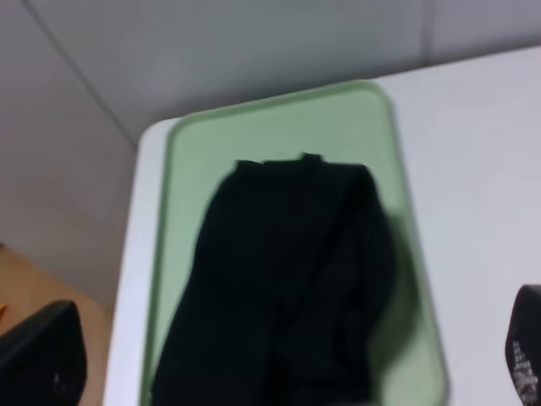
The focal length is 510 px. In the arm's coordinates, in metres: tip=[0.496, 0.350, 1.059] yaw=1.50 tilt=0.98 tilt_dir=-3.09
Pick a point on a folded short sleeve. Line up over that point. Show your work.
Folded short sleeve: pixel (287, 271)
Going straight down, the gripper lands: below the picture
Error right in the picture ≈ -0.044 m
Error up in the picture ≈ 0.150 m
Picture right, in the arm's axes = (cos(yaw), sin(yaw)) = (cos(1.50), sin(1.50)) = (0.071, 0.997)
Picture up, in the arm's axes = (-sin(yaw), cos(yaw)) = (-0.997, 0.071)
Move = error right × picture right + error up × picture up = -0.044 × (0.071, 0.997) + 0.150 × (-0.997, 0.071) = (-0.153, -0.033) m
New position = tip + move = (0.496, 0.350) + (-0.153, -0.033) = (0.343, 0.317) m
Distance to move = √((-0.153)² + (-0.033)²) = 0.157 m
Already lined up (within 0.02 m)? 0.157 ≥ 0.02, so no
